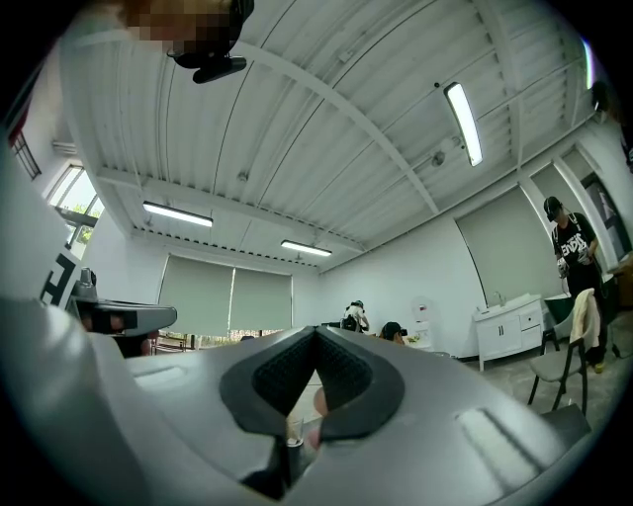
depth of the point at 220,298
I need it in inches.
128.8 in
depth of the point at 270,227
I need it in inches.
113.2 in
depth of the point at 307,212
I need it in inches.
100.3 in
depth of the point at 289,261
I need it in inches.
179.9 in
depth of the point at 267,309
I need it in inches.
152.6 in
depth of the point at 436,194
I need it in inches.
85.3 in
